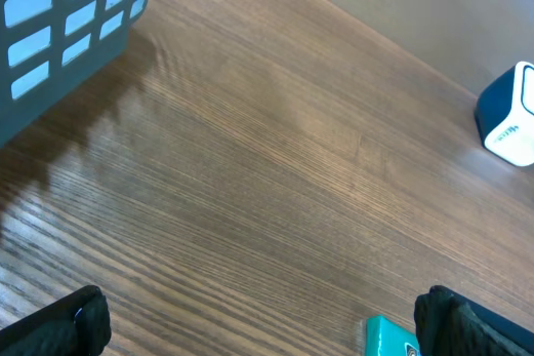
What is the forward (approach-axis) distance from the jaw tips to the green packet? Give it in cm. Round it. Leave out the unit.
7
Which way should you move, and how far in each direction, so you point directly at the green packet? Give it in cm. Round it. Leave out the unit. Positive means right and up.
(+8, -12)
